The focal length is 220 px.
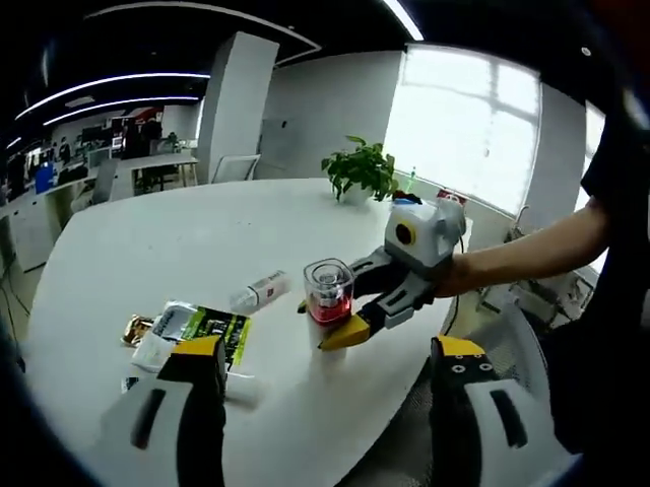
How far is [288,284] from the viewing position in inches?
16.46

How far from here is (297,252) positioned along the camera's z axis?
540mm

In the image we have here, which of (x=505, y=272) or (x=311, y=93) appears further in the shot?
(x=311, y=93)

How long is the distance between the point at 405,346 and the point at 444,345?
0.267 meters

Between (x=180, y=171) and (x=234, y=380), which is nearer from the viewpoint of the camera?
(x=234, y=380)

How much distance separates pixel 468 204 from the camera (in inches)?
74.35

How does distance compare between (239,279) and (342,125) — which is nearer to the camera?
(239,279)

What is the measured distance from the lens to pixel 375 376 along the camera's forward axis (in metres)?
0.258

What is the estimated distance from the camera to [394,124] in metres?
2.223

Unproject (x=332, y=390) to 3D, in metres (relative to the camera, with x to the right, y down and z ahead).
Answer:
(0.005, 0.192, 0.232)

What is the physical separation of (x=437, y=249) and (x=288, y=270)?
336 millimetres

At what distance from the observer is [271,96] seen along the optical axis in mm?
3209

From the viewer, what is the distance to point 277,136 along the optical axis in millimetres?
3305

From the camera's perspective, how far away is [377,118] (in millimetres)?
2303

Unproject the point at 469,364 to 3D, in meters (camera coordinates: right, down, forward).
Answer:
(0.064, 0.055, 0.070)

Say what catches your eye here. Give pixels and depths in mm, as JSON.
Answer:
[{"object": "white tube", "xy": [259, 293], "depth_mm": 343}, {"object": "potted plant", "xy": [360, 167], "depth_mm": 935}, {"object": "white round table", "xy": [183, 233], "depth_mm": 508}, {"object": "green-and-black sachet", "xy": [204, 330], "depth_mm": 266}]

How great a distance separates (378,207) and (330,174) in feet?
1.032

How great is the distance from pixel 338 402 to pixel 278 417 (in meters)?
0.078
